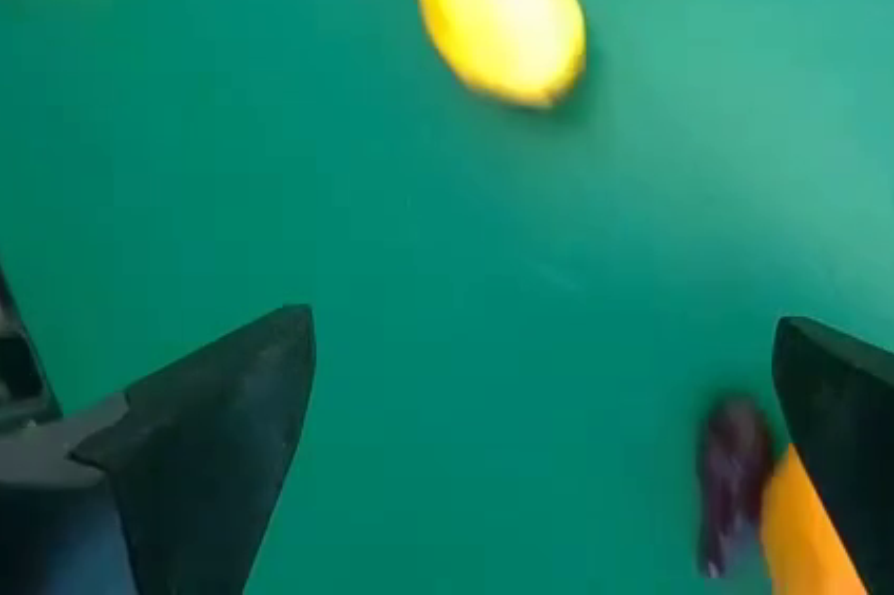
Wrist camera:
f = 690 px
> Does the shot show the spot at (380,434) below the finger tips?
Yes.
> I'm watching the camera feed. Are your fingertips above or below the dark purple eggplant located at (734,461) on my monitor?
In the photo, the fingertips are above the dark purple eggplant located at (734,461).
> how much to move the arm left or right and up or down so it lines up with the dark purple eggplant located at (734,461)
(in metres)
Move the gripper 0.064m to the right and 0.085m down.
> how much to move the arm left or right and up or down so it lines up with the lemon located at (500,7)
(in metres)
Move the gripper 0.007m to the left and 0.042m up.
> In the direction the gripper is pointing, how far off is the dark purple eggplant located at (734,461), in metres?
About 0.072m along the axis.
